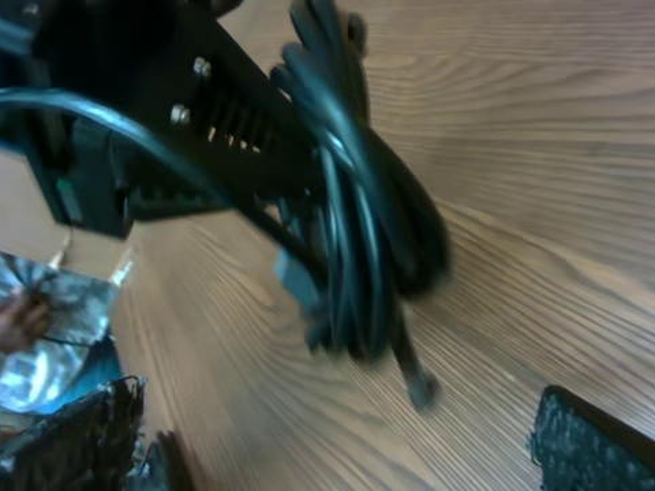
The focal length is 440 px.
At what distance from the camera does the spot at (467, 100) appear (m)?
The camera is 0.362 m from the spot at (467, 100).
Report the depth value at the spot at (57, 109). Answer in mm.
That's 115 mm.
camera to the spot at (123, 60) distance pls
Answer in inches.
Close to 5.1 in.
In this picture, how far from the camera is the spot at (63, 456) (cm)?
I'd say 7.0 cm.
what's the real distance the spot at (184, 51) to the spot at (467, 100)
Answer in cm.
About 27.8 cm, straight-line.
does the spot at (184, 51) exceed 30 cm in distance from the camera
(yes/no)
no
